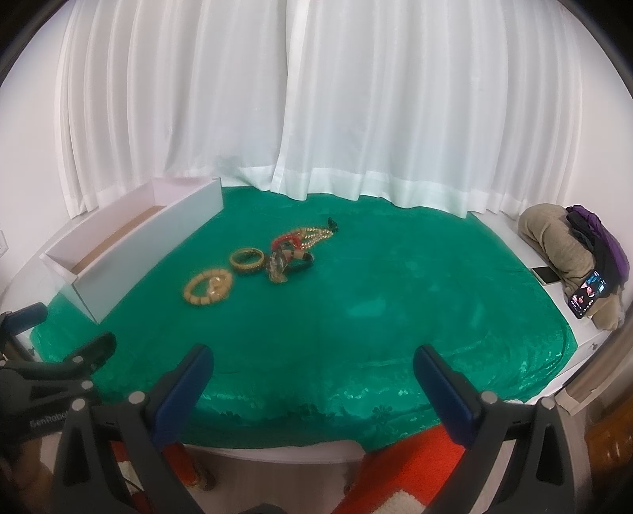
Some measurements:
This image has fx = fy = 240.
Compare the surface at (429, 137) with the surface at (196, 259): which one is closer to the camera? the surface at (196, 259)
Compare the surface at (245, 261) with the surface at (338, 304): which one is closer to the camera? the surface at (338, 304)
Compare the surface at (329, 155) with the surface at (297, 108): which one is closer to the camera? the surface at (297, 108)
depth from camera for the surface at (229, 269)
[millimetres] 460 mm
